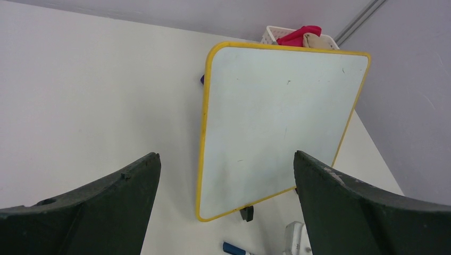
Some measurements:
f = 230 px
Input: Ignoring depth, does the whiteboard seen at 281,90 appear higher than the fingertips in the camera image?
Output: Yes.
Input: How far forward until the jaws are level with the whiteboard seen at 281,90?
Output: Approximately 0.177 metres.
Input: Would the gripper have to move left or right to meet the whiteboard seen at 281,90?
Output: Right.
